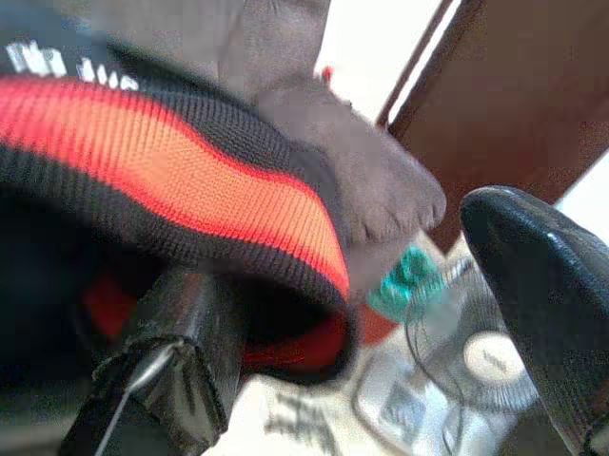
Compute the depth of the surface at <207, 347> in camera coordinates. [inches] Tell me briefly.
Close to 2.4 inches.
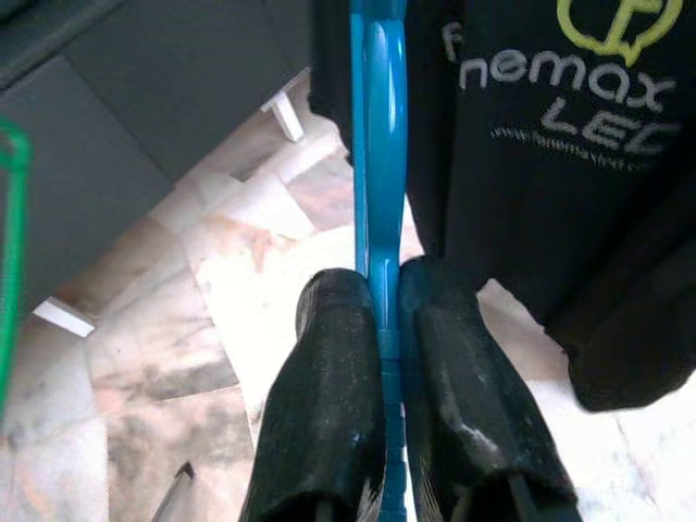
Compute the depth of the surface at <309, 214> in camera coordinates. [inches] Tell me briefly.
Close to 43.3 inches.
